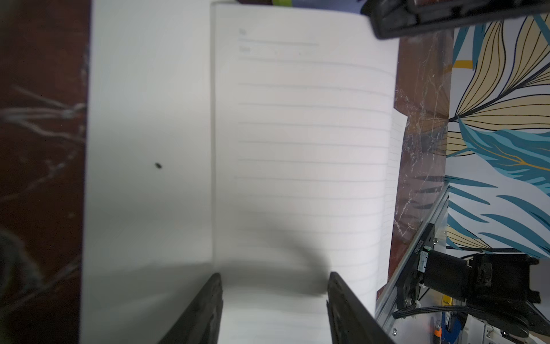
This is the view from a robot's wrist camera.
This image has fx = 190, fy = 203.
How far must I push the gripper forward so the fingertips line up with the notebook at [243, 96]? About 3.0 cm
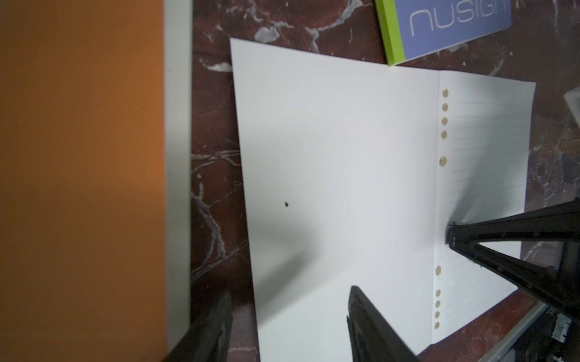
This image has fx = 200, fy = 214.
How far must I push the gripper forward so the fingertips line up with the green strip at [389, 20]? About 8.9 cm
